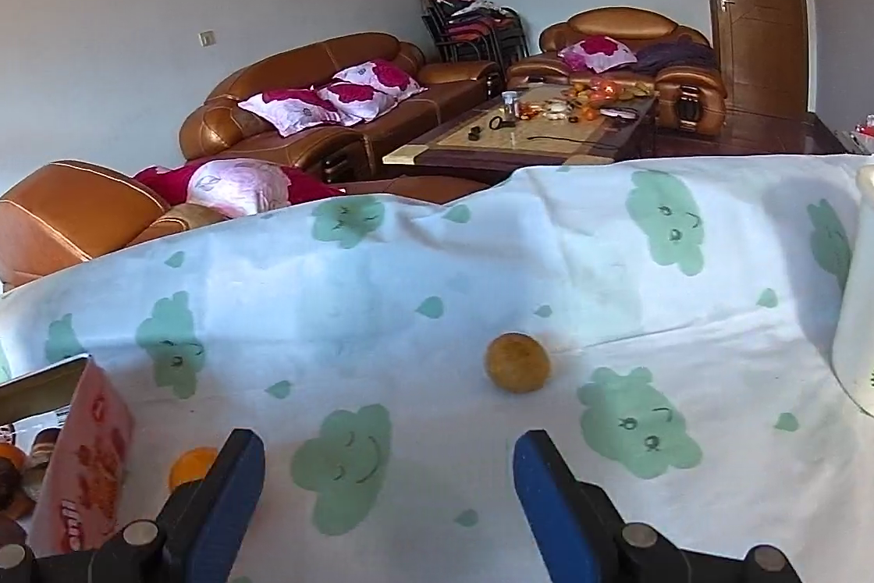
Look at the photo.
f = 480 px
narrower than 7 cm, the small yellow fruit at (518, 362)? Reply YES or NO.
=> YES
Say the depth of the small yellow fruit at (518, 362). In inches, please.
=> 8.1 in from the camera.
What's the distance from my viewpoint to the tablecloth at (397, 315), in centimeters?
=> Looks like 24.4 cm.
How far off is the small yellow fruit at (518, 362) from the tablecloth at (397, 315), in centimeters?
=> About 6.9 cm.
